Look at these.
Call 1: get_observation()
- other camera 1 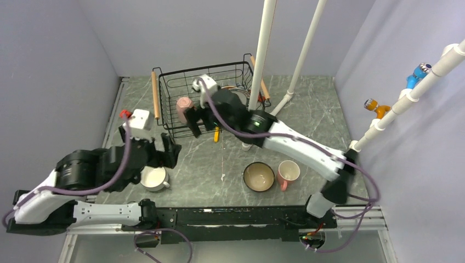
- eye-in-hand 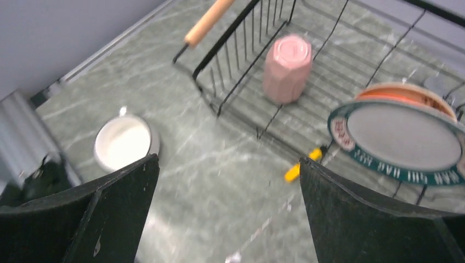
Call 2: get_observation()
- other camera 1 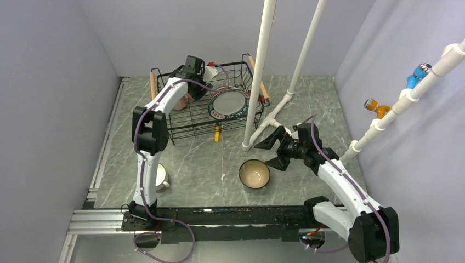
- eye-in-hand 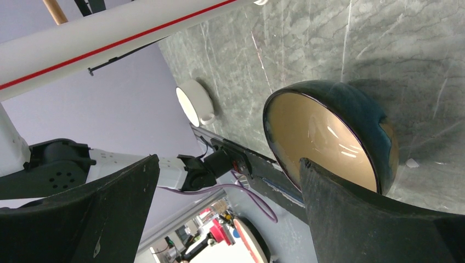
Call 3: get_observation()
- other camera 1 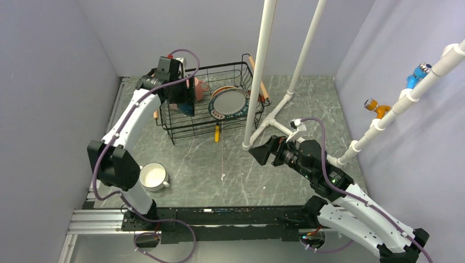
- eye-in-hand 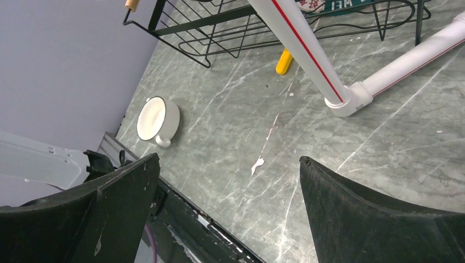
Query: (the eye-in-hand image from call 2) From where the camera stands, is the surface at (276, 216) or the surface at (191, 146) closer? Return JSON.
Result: {"estimate": "surface at (276, 216)"}
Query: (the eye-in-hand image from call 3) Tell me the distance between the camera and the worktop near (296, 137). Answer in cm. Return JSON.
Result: {"estimate_cm": 37.5}
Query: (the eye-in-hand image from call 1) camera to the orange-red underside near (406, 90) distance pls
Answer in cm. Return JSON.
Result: {"estimate_cm": 33.0}
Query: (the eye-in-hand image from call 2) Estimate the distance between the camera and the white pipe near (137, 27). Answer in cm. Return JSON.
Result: {"estimate_cm": 13.8}
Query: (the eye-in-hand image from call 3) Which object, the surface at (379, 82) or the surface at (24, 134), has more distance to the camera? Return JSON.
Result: {"estimate": "surface at (24, 134)"}
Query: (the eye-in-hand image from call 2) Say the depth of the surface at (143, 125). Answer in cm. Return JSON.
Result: {"estimate_cm": 79.5}
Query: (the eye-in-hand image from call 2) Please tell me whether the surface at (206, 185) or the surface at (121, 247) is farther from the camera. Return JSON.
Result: {"estimate": "surface at (206, 185)"}
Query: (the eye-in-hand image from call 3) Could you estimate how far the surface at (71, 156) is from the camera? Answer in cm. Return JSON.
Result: {"estimate_cm": 42.9}
